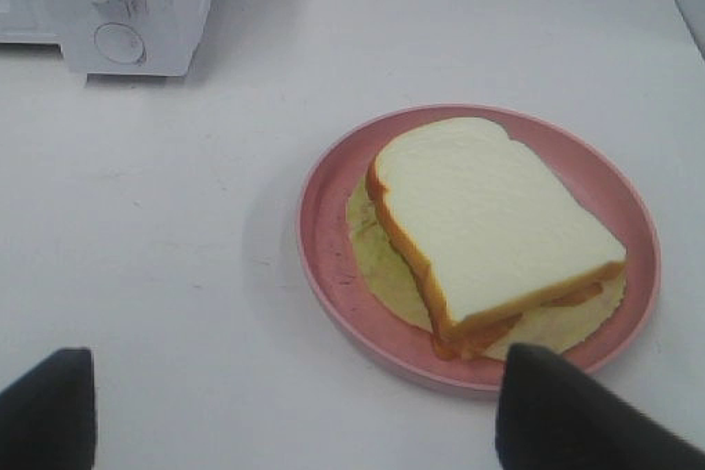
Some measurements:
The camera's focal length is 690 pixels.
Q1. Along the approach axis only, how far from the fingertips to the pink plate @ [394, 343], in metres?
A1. 0.229 metres along the approach axis.

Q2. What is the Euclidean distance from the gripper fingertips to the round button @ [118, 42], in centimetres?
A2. Something like 43.5 centimetres.

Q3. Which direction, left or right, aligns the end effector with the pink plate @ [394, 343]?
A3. It's right for the pink plate @ [394, 343].

